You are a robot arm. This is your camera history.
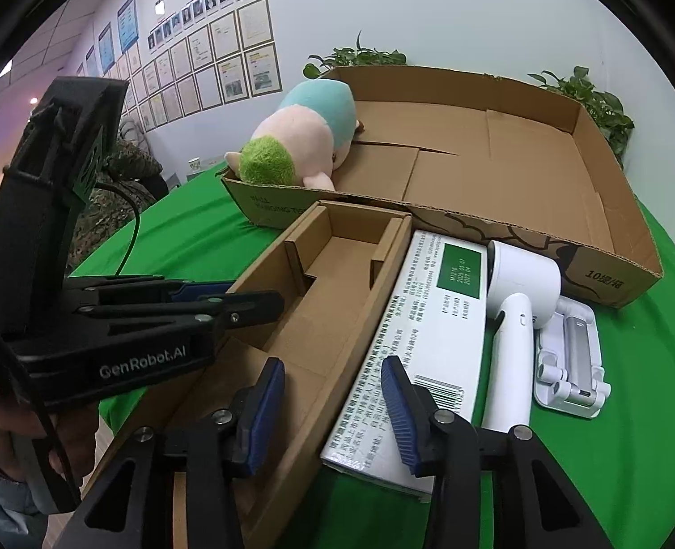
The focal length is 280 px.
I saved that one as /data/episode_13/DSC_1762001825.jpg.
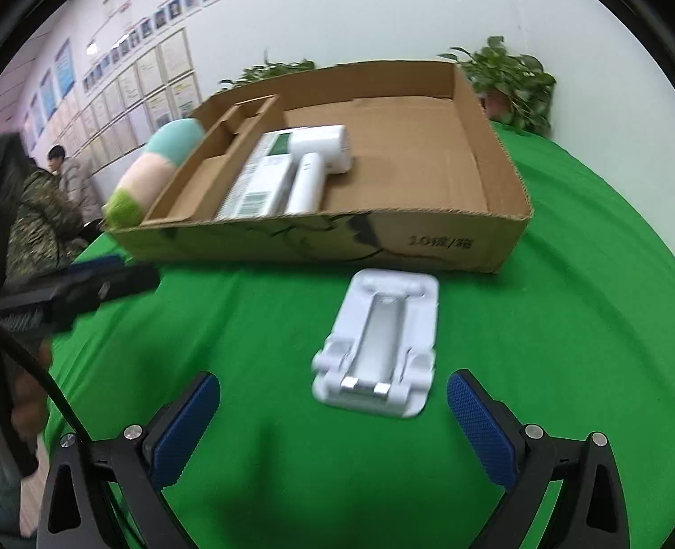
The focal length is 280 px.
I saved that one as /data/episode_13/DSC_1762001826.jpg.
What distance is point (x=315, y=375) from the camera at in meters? Approx. 0.170 m.
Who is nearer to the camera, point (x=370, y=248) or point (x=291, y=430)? Point (x=291, y=430).
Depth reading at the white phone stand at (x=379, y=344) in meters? Approx. 0.152 m.
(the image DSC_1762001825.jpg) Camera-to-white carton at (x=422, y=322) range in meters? Approx. 0.153 m.
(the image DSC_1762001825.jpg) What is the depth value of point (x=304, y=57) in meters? Approx. 1.171 m.
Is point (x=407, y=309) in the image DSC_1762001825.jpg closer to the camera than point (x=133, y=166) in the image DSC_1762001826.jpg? Yes.
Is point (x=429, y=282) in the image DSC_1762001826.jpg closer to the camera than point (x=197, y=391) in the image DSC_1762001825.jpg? No.
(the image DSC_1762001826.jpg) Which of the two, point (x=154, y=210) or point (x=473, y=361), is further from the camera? Point (x=154, y=210).
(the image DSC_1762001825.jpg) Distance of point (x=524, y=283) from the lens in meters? Approx. 0.171 m.
